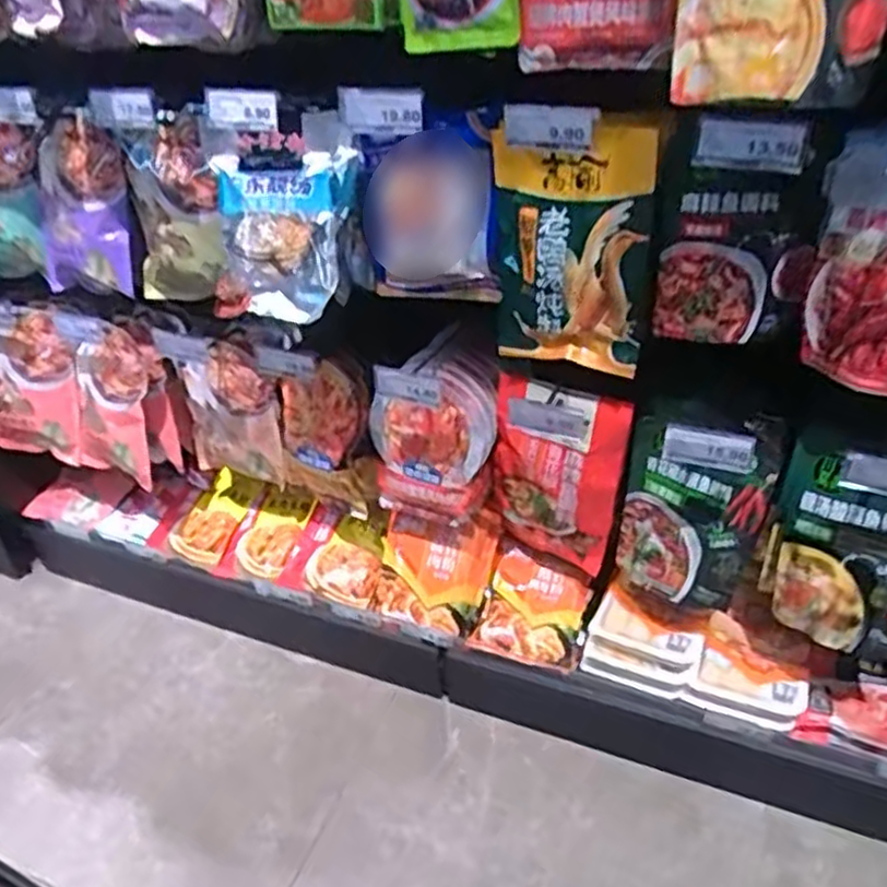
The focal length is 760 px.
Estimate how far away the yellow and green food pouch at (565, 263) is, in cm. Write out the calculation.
Endpoints: (603, 115), (602, 373)
True size ≈ 30.9 cm
Apparent size = √((603 - 602)² + (373 - 115)²) = 258 px
Depth = focal length · true size / apparent size = 760 · 30.9 / 258 = 91.0 cm
